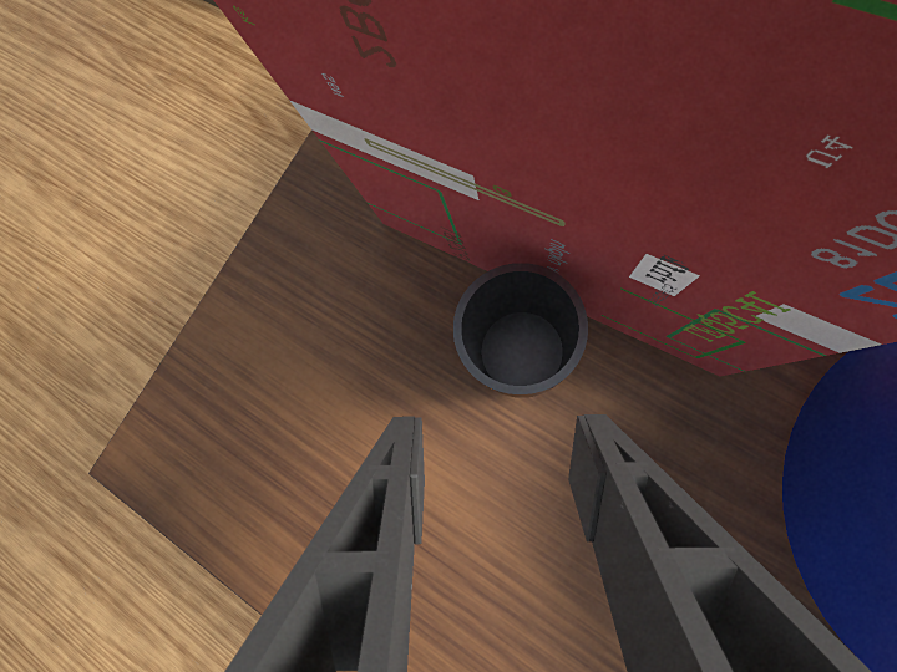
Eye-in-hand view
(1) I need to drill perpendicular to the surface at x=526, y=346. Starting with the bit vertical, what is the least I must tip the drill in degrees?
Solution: 0 degrees
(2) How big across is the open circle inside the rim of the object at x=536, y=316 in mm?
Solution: 43 mm
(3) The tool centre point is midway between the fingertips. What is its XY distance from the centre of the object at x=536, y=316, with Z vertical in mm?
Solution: 39 mm
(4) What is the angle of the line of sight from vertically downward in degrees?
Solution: 12 degrees
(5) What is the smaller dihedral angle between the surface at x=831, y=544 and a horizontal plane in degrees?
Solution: 87 degrees
